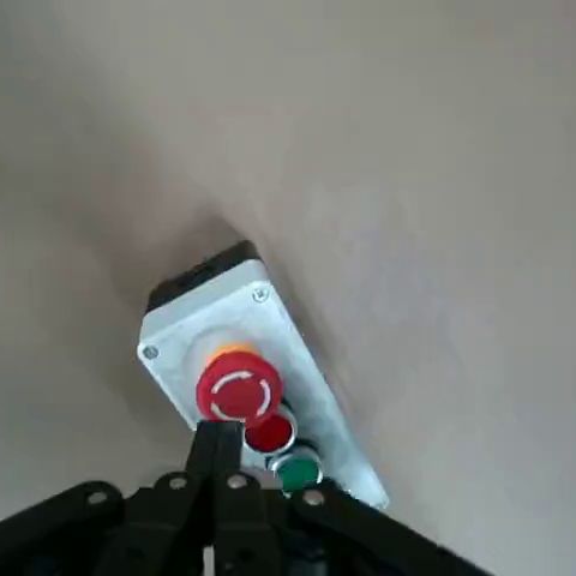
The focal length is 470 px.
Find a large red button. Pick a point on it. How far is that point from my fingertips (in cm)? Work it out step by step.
Where the fingertips would meet: pixel (222, 445), depth ≈ 15.6 cm
Large red button: pixel (238, 387), depth ≈ 20.5 cm
Forward = object depth - fingertip depth = 20.5 - 15.6 = 4.9 cm
Right of the fingertips ≈ 0.4 cm
Down from the fingertips ≈ -1.0 cm
Straight-line distance = √(forward² + right² + down²) = √(4.9² + 0.4² + (-1.0)²) = 5.0 cm
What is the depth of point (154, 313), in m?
0.236
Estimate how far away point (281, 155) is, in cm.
25.3
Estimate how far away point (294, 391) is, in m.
0.231
